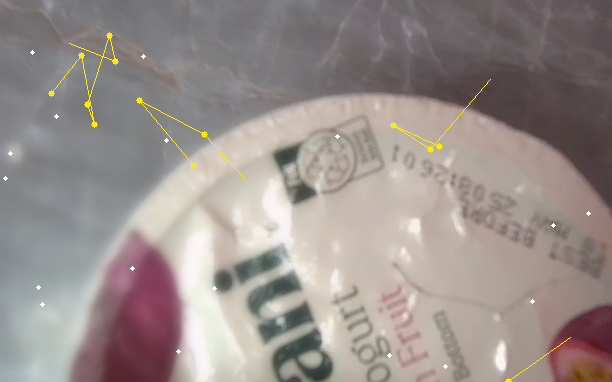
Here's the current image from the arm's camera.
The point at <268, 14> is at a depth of 130 mm.
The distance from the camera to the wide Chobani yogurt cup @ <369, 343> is 67 mm.
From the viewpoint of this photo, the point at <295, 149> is 70 mm away.
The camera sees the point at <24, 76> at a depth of 137 mm.
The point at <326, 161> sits 70 mm from the camera.
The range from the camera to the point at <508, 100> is 123 mm.
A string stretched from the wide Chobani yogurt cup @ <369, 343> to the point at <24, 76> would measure 119 mm.
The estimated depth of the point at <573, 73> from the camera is 122 mm.
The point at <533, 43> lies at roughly 123 mm from the camera.
